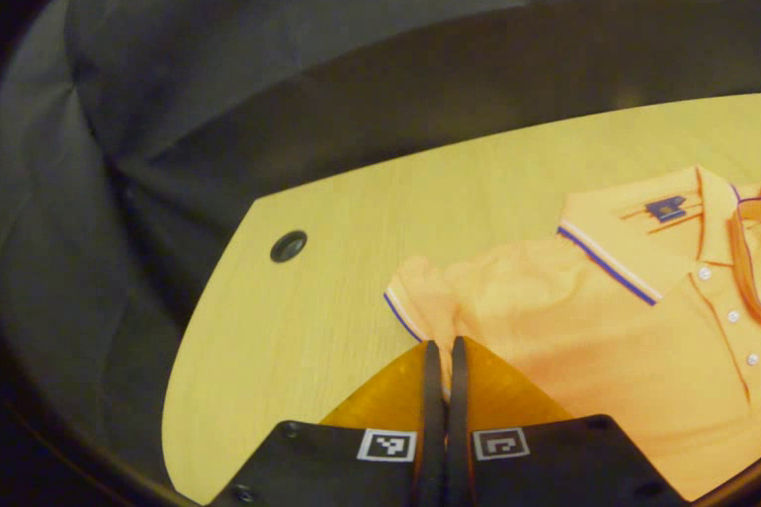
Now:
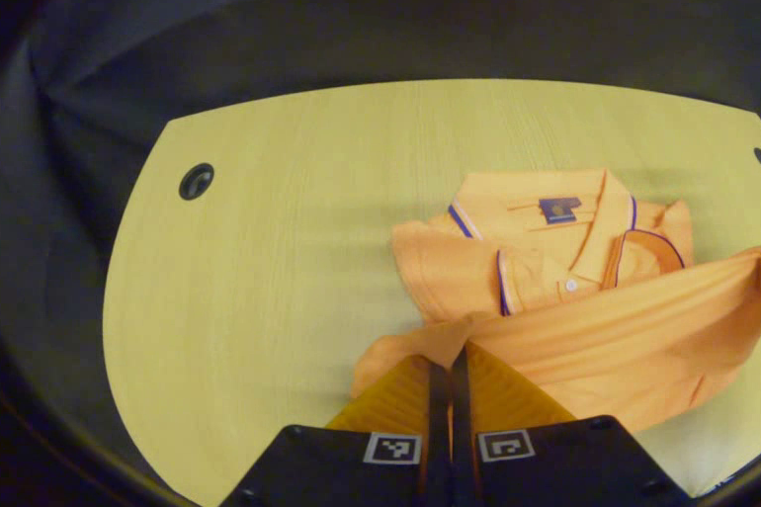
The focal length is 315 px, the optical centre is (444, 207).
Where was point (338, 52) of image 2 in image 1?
[416, 110]
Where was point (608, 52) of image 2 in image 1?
[655, 66]
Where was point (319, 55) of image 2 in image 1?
[398, 115]
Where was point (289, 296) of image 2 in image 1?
[378, 347]
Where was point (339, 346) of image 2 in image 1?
hidden
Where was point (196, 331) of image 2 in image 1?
[258, 389]
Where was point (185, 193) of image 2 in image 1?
[276, 257]
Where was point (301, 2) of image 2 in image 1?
[373, 63]
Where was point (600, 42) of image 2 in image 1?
[644, 58]
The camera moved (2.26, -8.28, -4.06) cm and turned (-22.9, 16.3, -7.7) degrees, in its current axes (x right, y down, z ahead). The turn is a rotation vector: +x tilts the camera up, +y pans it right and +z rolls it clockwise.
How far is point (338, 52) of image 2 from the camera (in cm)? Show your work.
Same point in image 1: (416, 110)
Lens distortion: too large to triangulate
Depth ≈ 33.6 cm
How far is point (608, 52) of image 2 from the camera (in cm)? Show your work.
Same point in image 1: (655, 66)
Lens distortion: too large to triangulate
Depth ≈ 34.7 cm
